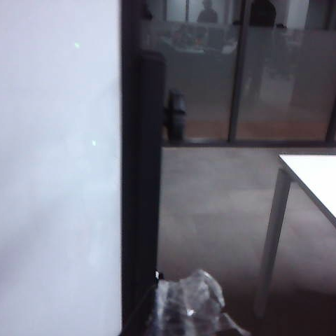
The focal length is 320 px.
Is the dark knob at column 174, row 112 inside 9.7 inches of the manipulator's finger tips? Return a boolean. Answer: true
